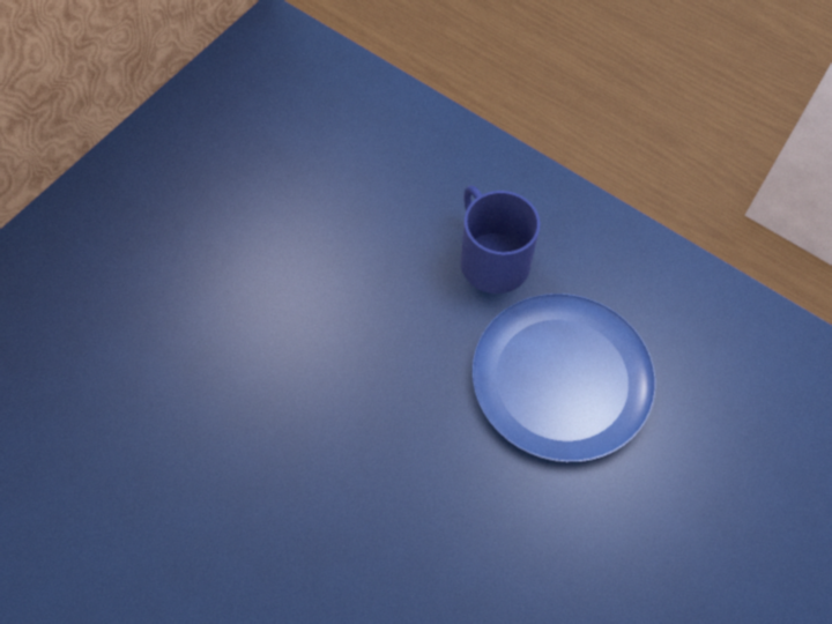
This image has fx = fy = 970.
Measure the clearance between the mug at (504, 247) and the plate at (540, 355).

Roughly 23 millimetres

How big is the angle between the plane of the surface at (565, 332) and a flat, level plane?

Roughly 0°

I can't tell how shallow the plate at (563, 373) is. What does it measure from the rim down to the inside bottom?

Roughly 13 millimetres

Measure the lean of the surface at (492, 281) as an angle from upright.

Roughly 0°

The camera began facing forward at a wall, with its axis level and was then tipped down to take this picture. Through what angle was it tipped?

Roughly 63°

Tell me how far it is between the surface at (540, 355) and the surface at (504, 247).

Roughly 151 millimetres

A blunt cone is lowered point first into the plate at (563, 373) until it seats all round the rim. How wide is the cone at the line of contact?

Roughly 210 millimetres

